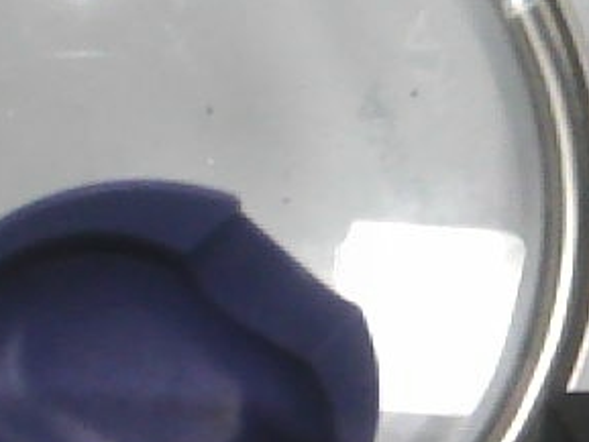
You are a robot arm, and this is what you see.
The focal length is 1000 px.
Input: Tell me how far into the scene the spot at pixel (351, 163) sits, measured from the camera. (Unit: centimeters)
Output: Maybe 18.1 cm.
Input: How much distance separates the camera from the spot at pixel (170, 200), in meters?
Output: 0.114 m or so.
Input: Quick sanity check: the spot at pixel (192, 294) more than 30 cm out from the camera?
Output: no
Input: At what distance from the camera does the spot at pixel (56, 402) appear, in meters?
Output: 0.123 m from the camera.
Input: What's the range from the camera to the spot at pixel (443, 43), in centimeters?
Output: 17.8 cm.
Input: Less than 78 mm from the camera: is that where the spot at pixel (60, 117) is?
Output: no
